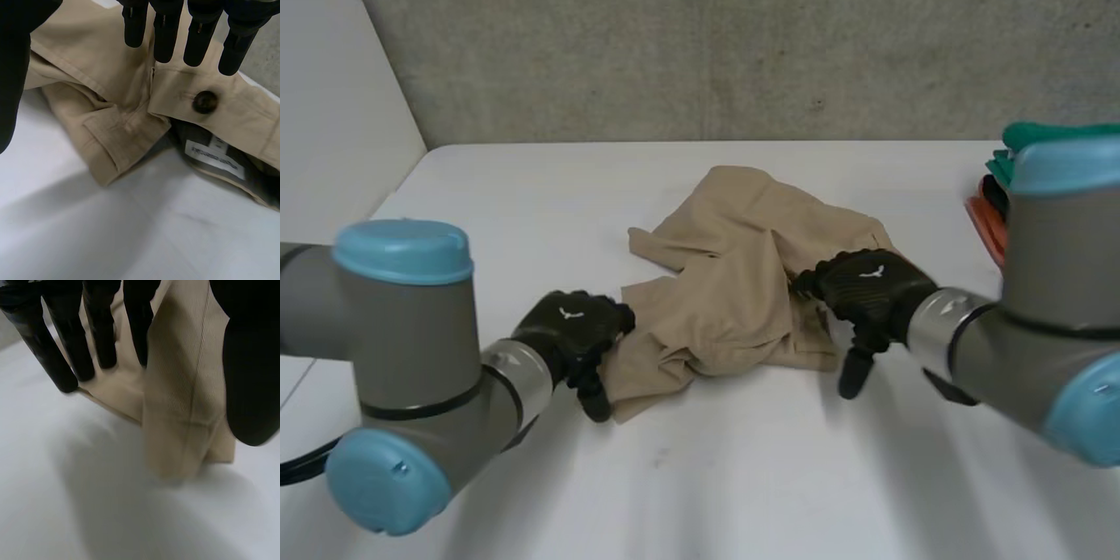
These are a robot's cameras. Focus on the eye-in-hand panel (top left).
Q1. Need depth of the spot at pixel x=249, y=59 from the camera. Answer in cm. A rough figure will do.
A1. approx. 61cm

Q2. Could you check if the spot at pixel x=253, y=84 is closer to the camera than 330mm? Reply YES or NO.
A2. NO

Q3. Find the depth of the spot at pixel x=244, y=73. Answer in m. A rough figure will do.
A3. approx. 0.63m

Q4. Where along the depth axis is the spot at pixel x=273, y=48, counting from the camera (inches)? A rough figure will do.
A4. approx. 22in

